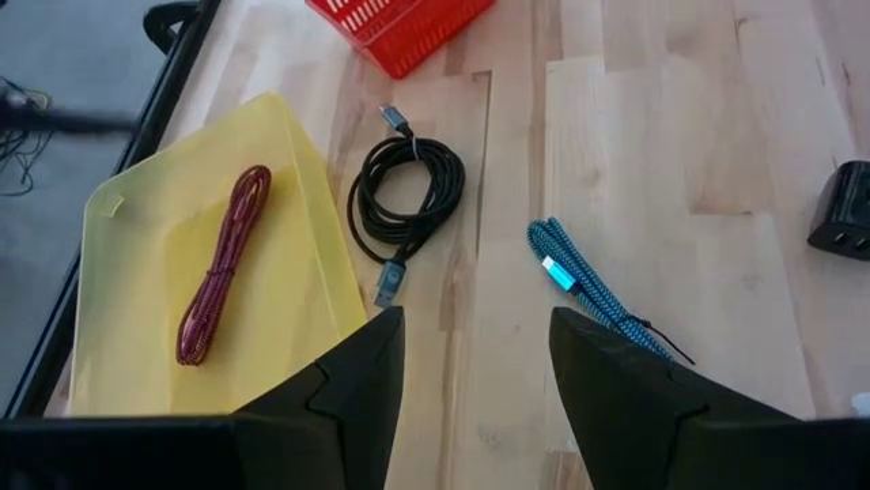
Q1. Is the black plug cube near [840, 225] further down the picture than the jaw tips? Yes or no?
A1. No.

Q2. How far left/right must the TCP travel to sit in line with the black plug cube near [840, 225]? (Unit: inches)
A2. 7.4 in to the right.

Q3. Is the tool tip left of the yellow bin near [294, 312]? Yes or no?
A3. No.

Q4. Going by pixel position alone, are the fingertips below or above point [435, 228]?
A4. Below.

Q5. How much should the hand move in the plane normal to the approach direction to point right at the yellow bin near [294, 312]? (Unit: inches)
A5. 4.7 in to the left / 4.0 in down.

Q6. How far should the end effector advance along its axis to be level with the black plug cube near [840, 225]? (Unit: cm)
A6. 11.1 cm.

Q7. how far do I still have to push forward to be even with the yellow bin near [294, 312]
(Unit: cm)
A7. 19.5 cm.

